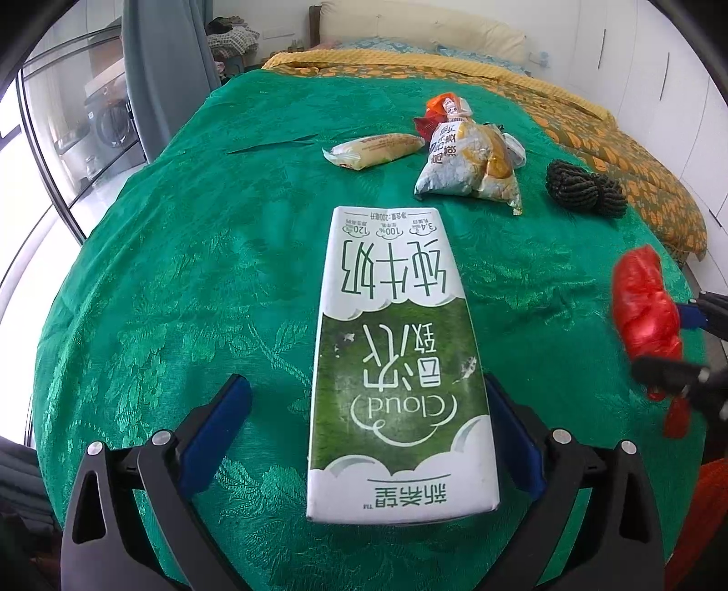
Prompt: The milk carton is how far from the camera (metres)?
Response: 0.075 m

